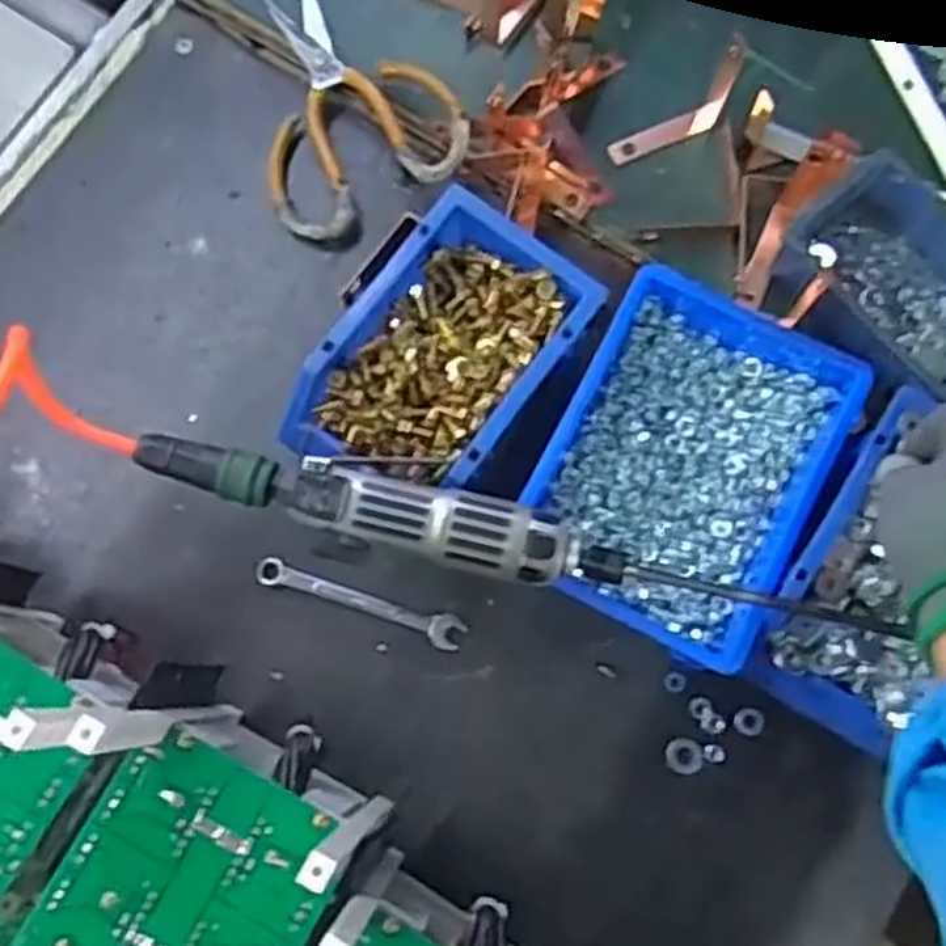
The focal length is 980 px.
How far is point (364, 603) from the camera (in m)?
0.588
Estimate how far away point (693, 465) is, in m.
0.548
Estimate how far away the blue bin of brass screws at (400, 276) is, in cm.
58.8
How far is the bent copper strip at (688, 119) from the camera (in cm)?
63.1
